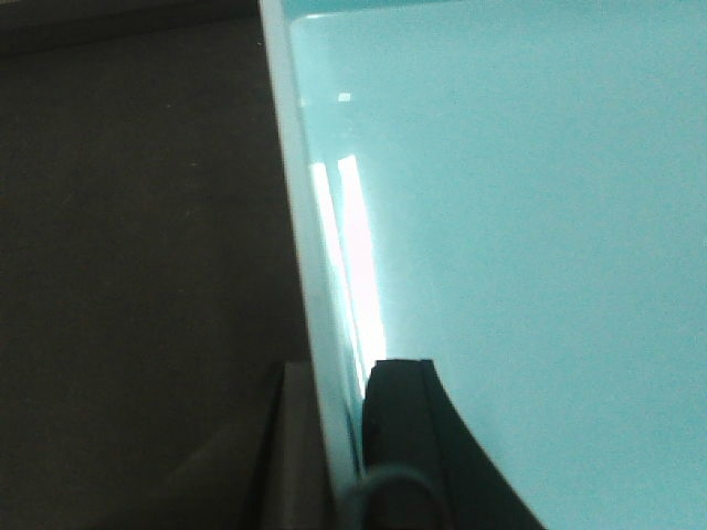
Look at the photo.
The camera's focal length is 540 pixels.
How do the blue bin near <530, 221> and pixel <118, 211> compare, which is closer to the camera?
The blue bin near <530, 221>
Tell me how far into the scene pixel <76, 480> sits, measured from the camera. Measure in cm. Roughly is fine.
45 centimeters
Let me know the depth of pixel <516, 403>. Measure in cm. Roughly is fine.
18 centimeters
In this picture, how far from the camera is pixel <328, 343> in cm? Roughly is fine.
14 centimeters
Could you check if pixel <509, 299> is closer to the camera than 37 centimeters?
Yep
